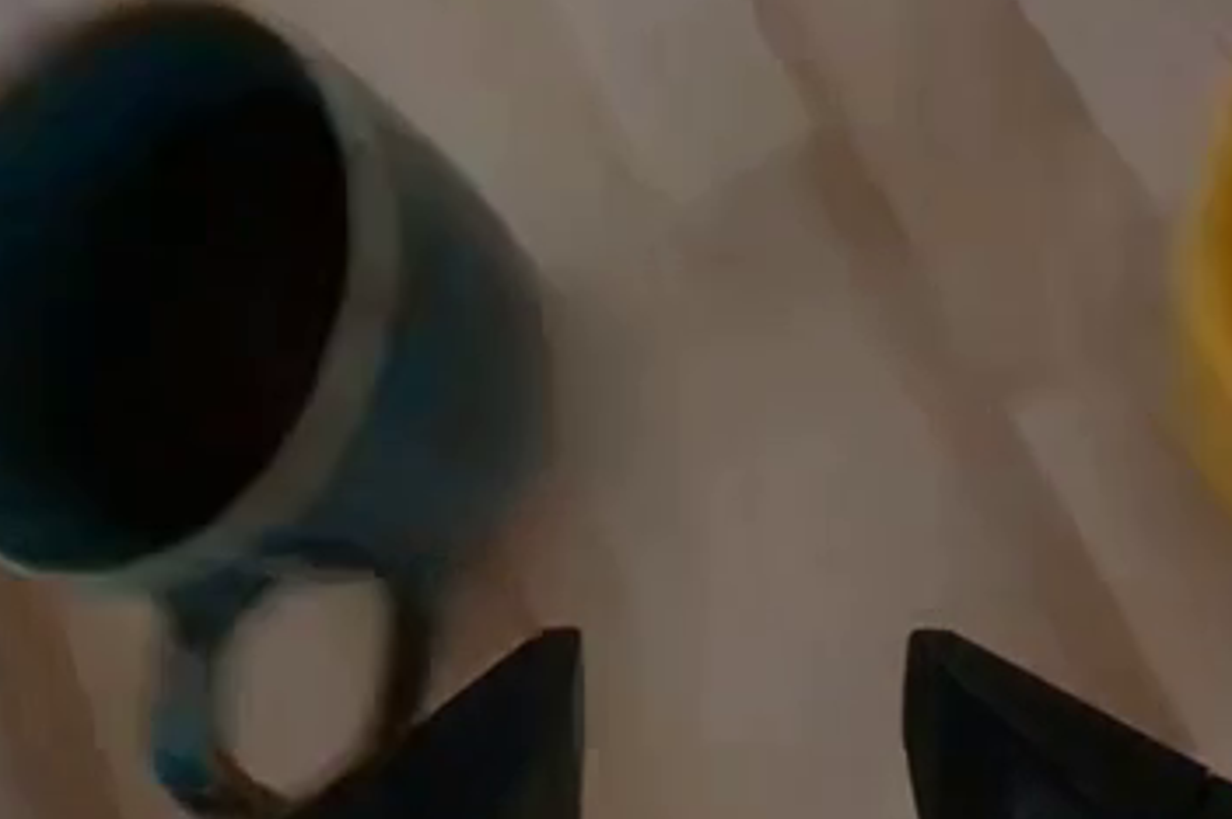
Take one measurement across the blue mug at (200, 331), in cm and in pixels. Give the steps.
Actual size ≈ 14.7 cm
Opposite edges: (5, 75), (430, 631)
Size in the image = √((430 − 5)² + (631 − 75)²) = 700 px
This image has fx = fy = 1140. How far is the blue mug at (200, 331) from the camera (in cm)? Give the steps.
Distance = focal length × actual size / size in the image = 1140 × 14.7 / 700 = 23.9 cm
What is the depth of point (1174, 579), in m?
0.23
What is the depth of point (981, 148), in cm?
25.1
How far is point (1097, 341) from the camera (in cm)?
23.9
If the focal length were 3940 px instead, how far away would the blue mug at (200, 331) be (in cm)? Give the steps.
Distance = focal length × actual size / size in the image = 3940 × 14.7 / 700 = 82.7 cm
